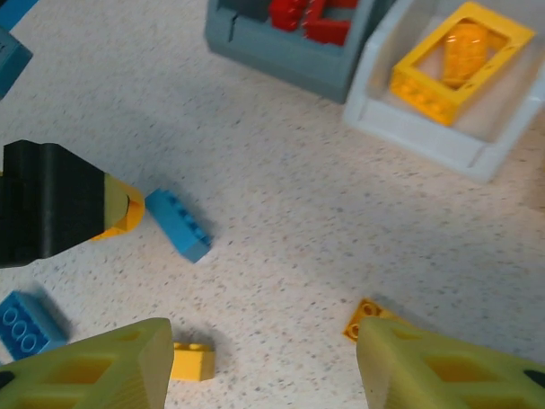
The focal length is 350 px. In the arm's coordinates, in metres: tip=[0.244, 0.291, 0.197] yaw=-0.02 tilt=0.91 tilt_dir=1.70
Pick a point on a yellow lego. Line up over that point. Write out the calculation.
Yellow lego: pixel (442, 102)
Going straight down, the gripper lands at: (310, 355)
Error right in the picture ≈ 0.122 m
Error up in the picture ≈ 0.189 m
Picture right, in the arm's axes = (cos(yaw), sin(yaw)) = (cos(-0.02), sin(-0.02)) = (1.000, -0.020)
Picture up, in the arm's axes = (-sin(yaw), cos(yaw)) = (0.020, 1.000)
Move = error right × picture right + error up × picture up = 0.122 × (1.000, -0.020) + 0.189 × (0.020, 1.000) = (0.126, 0.187) m
Target = tip + move = (0.244, 0.291) + (0.126, 0.187) = (0.370, 0.478) m
Distance to move = √(0.126² + 0.187²) = 0.225 m
Lined up before the move (within 0.02 m)? 0.225 ≥ 0.02, so no
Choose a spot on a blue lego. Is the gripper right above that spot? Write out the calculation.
Blue lego: pixel (187, 236)
Going straight down, the gripper lands at: (310, 355)
Error right in the picture ≈ -0.090 m
Error up in the picture ≈ 0.087 m
Picture right, in the arm's axes = (cos(yaw), sin(yaw)) = (cos(-0.02), sin(-0.02)) = (1.000, -0.020)
Picture up, in the arm's axes = (-sin(yaw), cos(yaw)) = (0.020, 1.000)
Move = error right × picture right + error up × picture up = -0.090 × (1.000, -0.020) + 0.087 × (0.020, 1.000) = (-0.088, 0.089) m
Target = tip + move = (0.244, 0.291) + (-0.088, 0.089) = (0.156, 0.380) m
Distance to move = √((-0.088)² + 0.089²) = 0.125 m
Lined up (within 0.02 m)? 0.125 ≥ 0.02, so no
